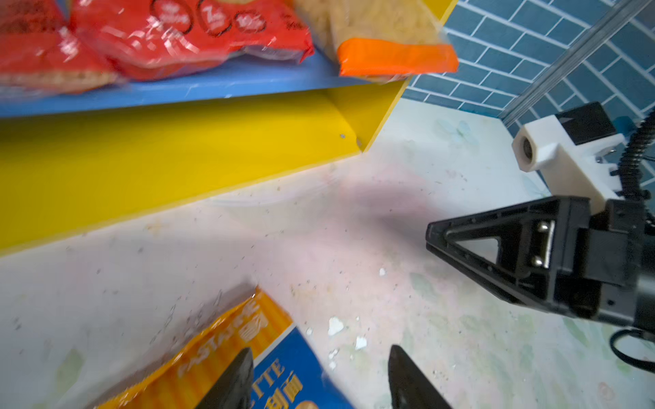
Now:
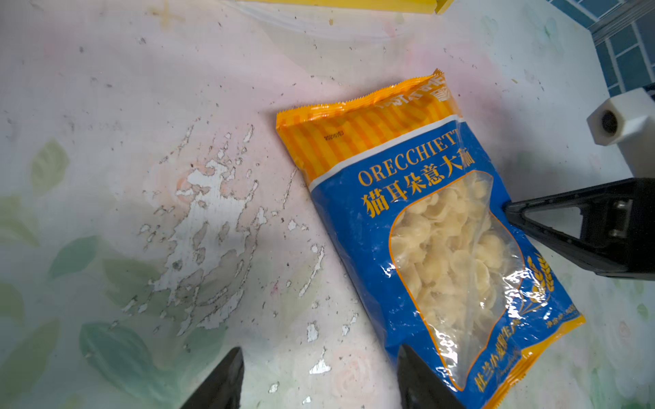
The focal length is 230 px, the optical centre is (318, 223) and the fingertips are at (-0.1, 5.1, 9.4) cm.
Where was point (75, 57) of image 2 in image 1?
[93, 278]
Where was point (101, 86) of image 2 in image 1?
[109, 294]
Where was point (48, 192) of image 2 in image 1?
[67, 392]
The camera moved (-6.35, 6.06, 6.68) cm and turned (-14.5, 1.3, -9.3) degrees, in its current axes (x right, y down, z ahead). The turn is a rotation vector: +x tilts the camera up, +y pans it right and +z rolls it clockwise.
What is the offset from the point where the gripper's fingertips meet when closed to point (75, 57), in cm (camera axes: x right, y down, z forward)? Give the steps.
In image 1: (93, 278)
Lens distortion: small, but non-square pixels can throw off triangulation
Depth ≈ 15.5 cm
Right of the camera ≈ -16.3 cm
Down from the camera ≈ -10.5 cm
Offset = (right, down, depth) - fingertips = (-16.3, -10.5, 15.5) - (-0.1, 5.1, 9.4) = (-16.2, -15.6, 6.1) cm
Between the fingers? no
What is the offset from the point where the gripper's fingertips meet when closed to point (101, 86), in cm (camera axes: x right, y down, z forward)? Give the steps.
In image 1: (109, 294)
Lens distortion: small, but non-square pixels can throw off triangulation
Depth ≈ 15.7 cm
Right of the camera ≈ -14.8 cm
Down from the camera ≈ -8.8 cm
Offset = (right, down, depth) - fingertips = (-14.8, -8.8, 15.7) - (-0.1, 5.1, 9.4) = (-14.7, -13.9, 6.3) cm
Between the fingers? no
